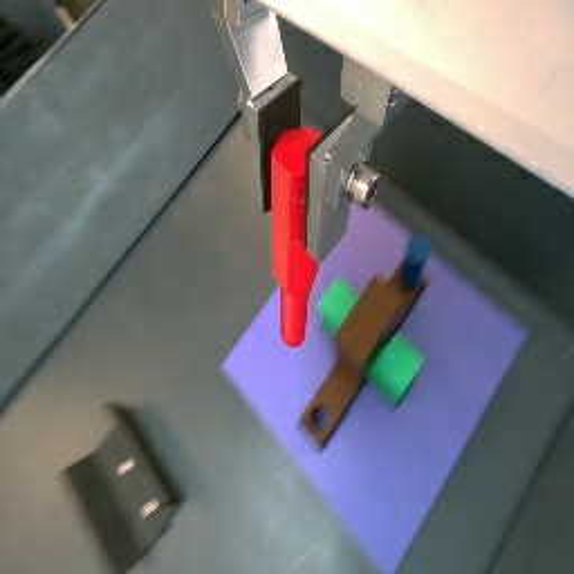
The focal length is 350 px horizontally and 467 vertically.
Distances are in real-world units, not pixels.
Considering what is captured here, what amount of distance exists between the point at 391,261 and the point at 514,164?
139mm

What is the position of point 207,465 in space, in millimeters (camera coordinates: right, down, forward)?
(-90, 164, 426)

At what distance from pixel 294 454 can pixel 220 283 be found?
0.21 meters

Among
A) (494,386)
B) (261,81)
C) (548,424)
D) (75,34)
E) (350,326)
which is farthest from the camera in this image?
(75,34)

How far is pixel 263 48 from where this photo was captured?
12.2 centimetres

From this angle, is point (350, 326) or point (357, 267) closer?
point (350, 326)

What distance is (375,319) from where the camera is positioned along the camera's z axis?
1.002 feet

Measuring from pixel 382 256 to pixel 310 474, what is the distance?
0.20 meters

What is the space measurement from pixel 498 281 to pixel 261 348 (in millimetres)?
301

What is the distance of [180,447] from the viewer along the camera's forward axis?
438 millimetres

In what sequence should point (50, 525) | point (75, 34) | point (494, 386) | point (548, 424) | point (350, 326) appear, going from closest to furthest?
point (350, 326)
point (494, 386)
point (548, 424)
point (50, 525)
point (75, 34)

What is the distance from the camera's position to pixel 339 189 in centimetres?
11.1

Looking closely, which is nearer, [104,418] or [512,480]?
[512,480]

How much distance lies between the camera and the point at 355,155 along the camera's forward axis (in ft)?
0.35

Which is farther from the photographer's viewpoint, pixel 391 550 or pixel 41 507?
pixel 41 507

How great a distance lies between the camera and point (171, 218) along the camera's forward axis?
0.54 metres

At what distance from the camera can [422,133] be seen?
41.6cm

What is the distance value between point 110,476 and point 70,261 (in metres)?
0.24

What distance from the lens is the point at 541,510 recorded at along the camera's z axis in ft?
1.12

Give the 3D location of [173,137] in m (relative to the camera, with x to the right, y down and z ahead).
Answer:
(-0.166, -0.173, 0.541)

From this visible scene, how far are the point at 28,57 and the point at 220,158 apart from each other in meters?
0.67

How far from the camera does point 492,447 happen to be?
1.243 feet

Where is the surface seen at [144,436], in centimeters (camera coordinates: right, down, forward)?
(-17.3, 14.2, 44.1)
